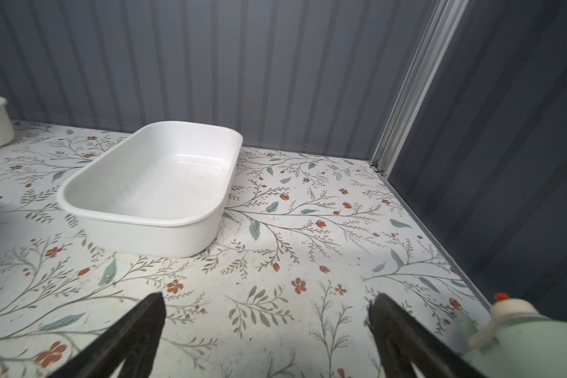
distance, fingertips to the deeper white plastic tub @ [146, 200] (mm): 273
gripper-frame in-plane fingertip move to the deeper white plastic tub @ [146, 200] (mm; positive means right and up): (-171, -68)
